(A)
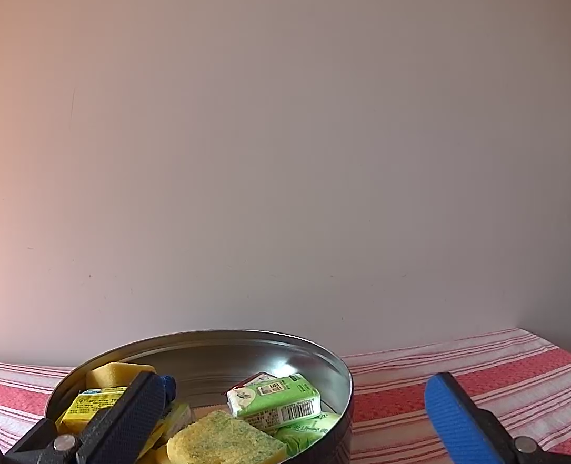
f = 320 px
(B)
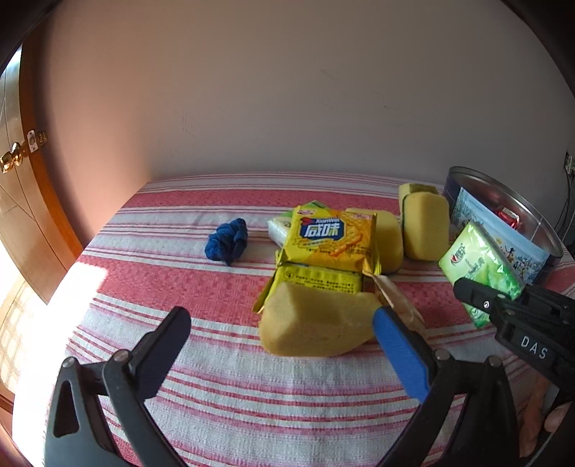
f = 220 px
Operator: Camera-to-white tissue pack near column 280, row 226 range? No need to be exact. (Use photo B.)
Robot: about 21 centimeters
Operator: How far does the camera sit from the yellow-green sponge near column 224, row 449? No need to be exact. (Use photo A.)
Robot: about 15 centimeters
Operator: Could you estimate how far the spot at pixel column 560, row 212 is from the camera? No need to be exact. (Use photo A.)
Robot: about 45 centimeters
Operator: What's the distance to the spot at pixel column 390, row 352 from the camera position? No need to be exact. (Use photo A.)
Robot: about 42 centimeters
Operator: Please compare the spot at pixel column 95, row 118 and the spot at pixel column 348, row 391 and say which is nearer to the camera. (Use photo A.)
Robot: the spot at pixel column 348, row 391
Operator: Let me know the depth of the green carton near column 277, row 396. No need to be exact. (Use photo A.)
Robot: about 22 centimeters
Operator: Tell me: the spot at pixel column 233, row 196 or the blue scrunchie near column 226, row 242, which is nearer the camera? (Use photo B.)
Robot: the blue scrunchie near column 226, row 242
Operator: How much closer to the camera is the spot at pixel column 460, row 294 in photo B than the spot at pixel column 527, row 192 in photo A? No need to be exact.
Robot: 29 centimeters
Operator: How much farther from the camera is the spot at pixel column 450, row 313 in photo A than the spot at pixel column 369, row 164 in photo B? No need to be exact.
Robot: 7 centimeters
